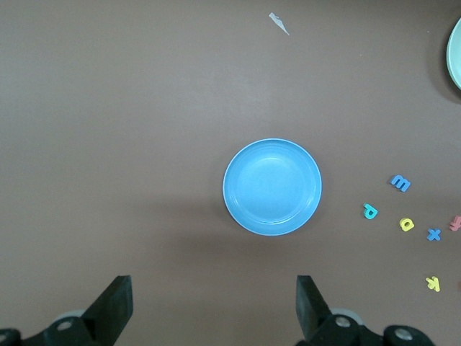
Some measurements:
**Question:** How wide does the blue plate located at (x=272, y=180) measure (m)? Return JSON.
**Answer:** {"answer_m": 0.198}

